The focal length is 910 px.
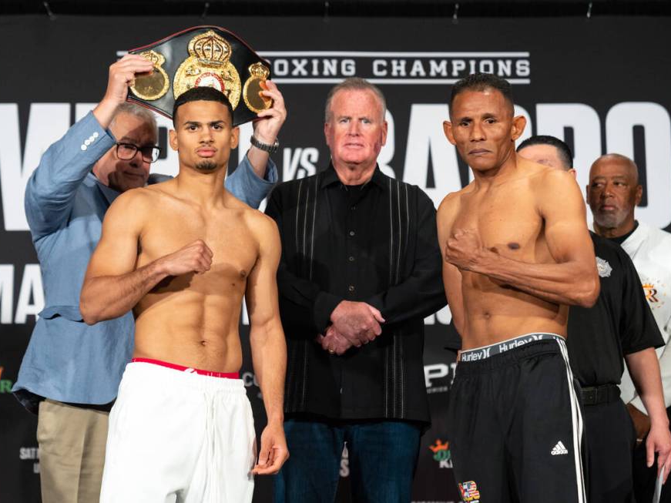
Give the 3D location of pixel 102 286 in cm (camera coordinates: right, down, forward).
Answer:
(-64, 9, 249)

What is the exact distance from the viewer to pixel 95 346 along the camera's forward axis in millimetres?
3126

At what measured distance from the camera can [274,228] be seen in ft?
9.31

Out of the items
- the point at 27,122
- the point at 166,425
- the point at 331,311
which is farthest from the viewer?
the point at 27,122

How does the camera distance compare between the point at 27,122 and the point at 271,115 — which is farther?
the point at 27,122

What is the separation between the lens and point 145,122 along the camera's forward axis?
11.4 feet

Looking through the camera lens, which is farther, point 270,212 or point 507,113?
point 270,212

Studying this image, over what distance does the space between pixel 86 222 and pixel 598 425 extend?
1.96 m

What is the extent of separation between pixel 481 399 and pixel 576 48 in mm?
2754

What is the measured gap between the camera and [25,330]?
4600 mm

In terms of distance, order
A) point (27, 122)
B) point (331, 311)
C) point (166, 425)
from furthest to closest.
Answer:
point (27, 122) > point (331, 311) > point (166, 425)

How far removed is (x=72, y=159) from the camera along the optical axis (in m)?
3.01

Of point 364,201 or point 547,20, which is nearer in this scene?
point 364,201

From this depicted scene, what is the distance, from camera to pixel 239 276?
2.70 m

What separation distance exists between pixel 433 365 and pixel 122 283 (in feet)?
8.02

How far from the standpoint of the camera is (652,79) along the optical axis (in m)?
4.78

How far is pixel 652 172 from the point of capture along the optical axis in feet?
15.5

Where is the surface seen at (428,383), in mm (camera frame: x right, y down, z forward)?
(470, 664, 4595)

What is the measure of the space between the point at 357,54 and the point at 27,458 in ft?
8.67

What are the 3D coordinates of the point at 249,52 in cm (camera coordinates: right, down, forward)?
(-30, -70, 323)

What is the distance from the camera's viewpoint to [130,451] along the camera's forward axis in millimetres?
2420

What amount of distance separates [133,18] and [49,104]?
63 centimetres

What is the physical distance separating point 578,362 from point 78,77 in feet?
9.77
